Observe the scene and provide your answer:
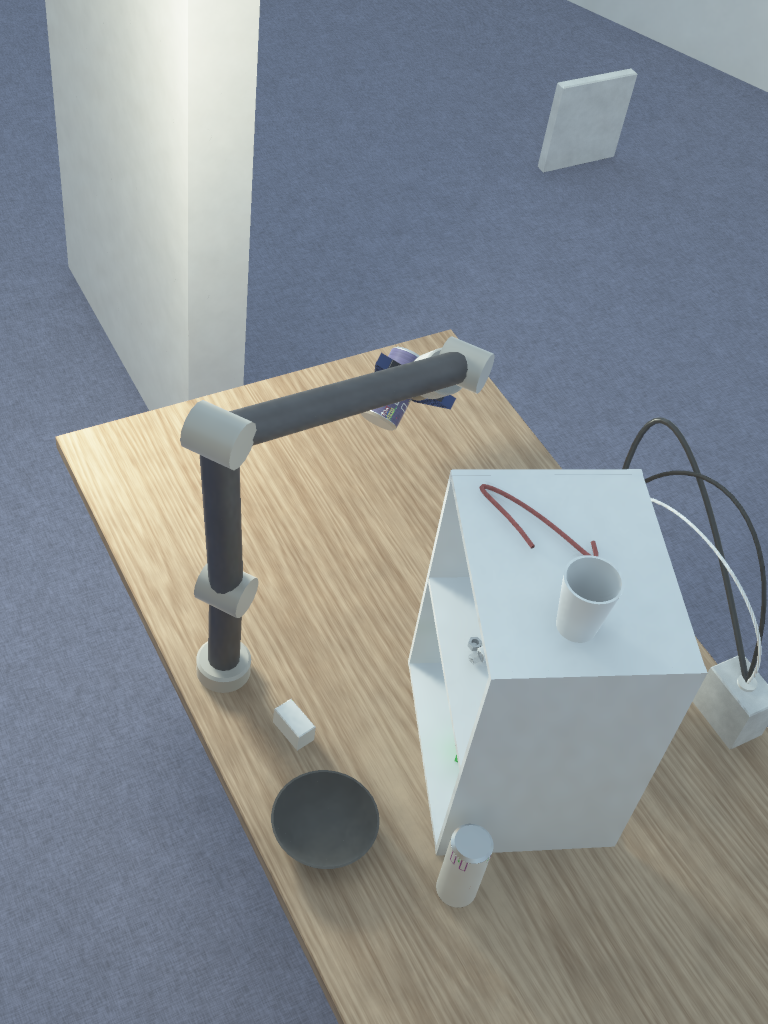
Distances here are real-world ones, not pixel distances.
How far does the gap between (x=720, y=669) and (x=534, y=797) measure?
398 mm

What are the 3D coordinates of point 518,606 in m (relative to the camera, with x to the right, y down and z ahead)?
(0.153, 0.107, 1.462)

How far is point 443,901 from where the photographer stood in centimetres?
165.6

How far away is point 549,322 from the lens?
12.191 feet

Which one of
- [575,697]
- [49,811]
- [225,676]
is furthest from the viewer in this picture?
[49,811]

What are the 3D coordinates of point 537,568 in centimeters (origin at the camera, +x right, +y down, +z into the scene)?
(17.9, 6.6, 150.2)

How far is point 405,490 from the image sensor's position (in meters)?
2.128

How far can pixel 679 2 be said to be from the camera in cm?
474.6

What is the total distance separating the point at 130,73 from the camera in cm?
263.1

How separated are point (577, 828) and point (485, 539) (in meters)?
0.438

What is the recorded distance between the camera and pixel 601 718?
1.480 meters

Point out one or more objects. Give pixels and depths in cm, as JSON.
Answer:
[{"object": "block", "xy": [294, 724], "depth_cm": 176.8}, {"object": "can", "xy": [464, 865], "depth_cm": 156.7}]

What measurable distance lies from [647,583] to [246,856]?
1.316 meters

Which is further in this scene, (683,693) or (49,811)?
(49,811)

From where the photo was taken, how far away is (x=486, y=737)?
1484mm

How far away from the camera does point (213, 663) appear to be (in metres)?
1.808

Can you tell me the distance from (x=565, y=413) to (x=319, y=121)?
1.479 m
